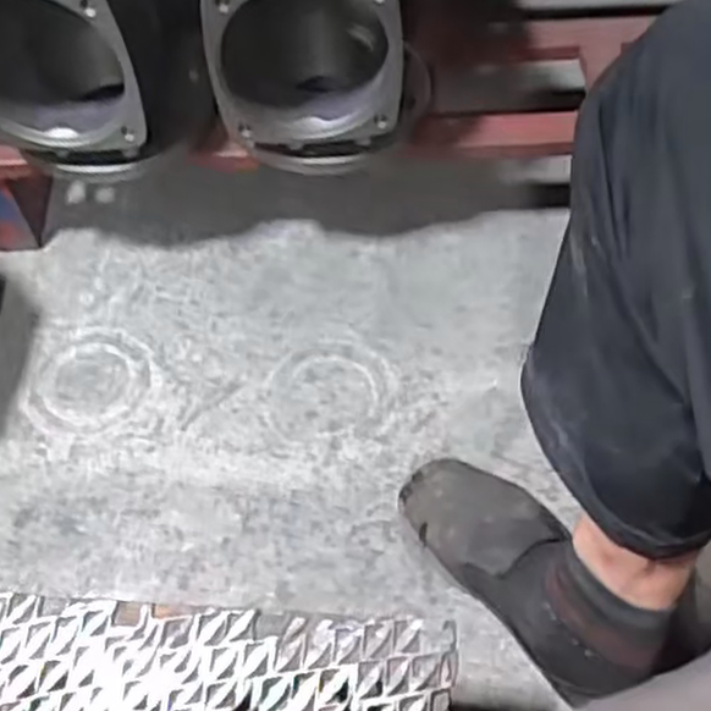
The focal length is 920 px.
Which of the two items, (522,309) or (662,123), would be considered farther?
(522,309)

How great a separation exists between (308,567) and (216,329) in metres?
0.27

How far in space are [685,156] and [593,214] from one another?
0.202 ft

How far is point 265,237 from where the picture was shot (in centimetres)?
101.2

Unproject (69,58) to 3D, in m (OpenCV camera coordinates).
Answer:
(-0.247, -0.253, 0.845)

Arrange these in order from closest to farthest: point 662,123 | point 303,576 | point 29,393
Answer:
point 662,123 → point 303,576 → point 29,393

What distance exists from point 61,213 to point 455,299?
17.16 inches

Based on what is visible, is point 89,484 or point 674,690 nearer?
point 674,690

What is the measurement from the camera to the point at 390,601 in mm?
755

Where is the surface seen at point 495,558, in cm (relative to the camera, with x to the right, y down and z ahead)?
(10.7, 15.7, 68.8)

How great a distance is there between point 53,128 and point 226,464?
0.32 meters

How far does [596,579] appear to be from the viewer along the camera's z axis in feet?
1.99

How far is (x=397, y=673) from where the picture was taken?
1.694 feet

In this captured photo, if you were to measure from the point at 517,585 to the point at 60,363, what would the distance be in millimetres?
492

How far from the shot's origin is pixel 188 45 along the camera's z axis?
0.89 meters

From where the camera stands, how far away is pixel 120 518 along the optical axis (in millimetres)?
806

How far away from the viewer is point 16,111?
31.86 inches

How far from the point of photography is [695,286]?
395 millimetres

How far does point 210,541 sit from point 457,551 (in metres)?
0.22

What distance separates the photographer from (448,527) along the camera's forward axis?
2.412ft

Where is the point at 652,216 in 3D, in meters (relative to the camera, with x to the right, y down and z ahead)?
(0.128, -0.058, 0.402)

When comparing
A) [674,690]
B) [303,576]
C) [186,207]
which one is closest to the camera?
[674,690]

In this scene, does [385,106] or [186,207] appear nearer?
[385,106]
